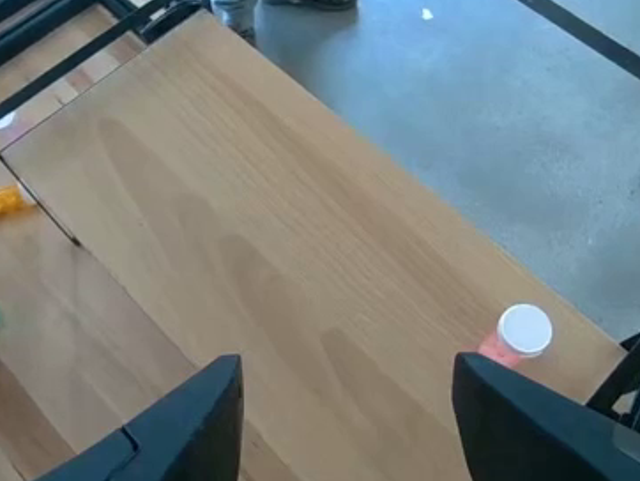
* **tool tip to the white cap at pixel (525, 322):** 21.1 centimetres.
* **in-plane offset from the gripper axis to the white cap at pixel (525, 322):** 10.3 centimetres right and 6.9 centimetres down.
